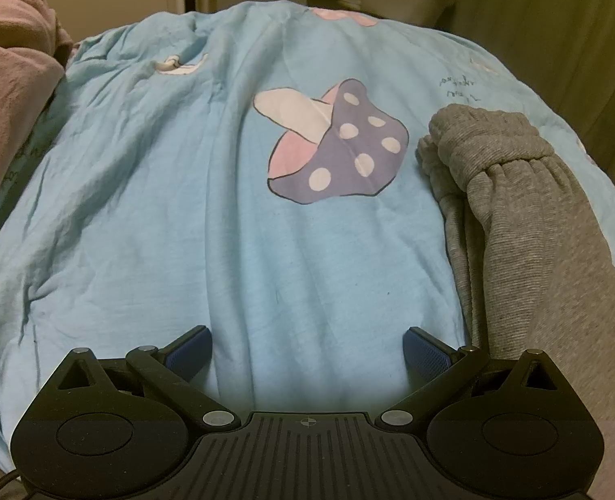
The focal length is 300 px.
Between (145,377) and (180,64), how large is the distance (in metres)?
0.32

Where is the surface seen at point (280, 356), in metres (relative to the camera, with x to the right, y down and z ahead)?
(-0.012, 0.048, 0.131)

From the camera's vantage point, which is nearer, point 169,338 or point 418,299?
point 169,338

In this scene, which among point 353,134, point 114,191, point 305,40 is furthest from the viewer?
point 305,40

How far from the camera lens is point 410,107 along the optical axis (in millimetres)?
250

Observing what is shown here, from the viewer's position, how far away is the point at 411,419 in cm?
5.9

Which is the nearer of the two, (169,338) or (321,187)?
(169,338)

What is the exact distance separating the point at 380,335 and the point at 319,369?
3.5cm

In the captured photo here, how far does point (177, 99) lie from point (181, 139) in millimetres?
42

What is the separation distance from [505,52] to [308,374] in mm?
1628

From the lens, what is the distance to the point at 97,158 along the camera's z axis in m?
0.16

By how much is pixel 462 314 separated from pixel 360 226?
7.7cm

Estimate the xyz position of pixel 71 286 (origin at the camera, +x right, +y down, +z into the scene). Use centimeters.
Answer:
(-12.8, 1.9, 12.5)

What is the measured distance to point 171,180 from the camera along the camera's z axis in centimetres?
17.2

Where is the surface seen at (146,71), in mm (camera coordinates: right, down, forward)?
(-159, -178, 229)

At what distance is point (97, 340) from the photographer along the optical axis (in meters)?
0.12

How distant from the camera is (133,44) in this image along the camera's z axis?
0.25 m

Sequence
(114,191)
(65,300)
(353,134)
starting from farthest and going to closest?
(353,134) → (114,191) → (65,300)

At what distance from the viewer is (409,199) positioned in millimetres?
185

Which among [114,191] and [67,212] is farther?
[114,191]

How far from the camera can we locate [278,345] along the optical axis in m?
0.13

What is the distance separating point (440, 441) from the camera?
4.9cm

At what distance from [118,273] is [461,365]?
159 millimetres
